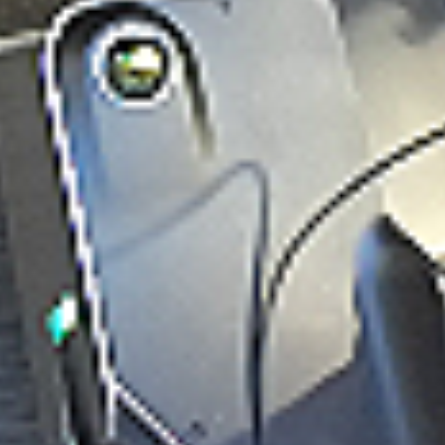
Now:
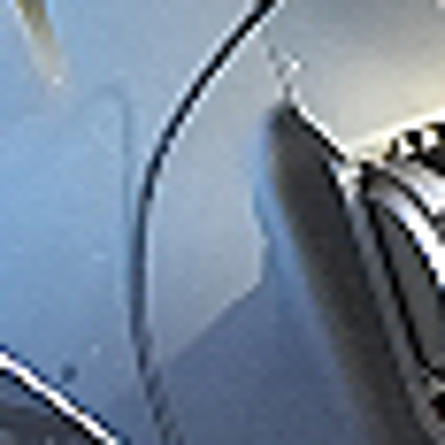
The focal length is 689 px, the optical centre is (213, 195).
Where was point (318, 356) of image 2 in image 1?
[392, 435]
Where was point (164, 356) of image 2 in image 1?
[268, 421]
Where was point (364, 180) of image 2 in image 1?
out of view
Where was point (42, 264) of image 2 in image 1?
[183, 328]
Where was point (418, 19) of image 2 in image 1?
out of view
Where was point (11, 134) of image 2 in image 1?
[169, 207]
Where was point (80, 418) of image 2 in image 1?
out of view
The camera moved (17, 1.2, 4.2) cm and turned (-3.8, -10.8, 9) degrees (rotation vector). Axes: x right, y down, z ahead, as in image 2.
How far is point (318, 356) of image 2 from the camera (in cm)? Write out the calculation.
In image 1: (392, 435)
Lens distortion: small
With the camera's turn undone = (392, 435) rotated by (3.8, 10.8, -9) degrees = (569, 358)
Parallax in x = 569 - 318 = 251 px
Pixels from centre = 569 - 213 = 356 px
Depth = (focal length * move right - pixels from centre * move ahead) / parallax = (689 * 17 - 356 * 4.2) / 251 = (11713 - 1495.2) / 251 = 10217.8 / 251 = 40.7 cm
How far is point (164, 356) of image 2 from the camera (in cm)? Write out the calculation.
In image 1: (268, 421)
Lens distortion: small
With the camera's turn undone = (268, 421) rotated by (3.8, 10.8, -9) degrees = (432, 357)
Parallax in x = 432 - 164 = 268 px
Pixels from centre = 432 - 213 = 219 px
Depth = (focal length * move right - pixels from centre * move ahead) / parallax = (689 * 17 - 219 * 4.2) / 268 = (11713 - 919.8) / 268 = 10793.2 / 268 = 40.3 cm
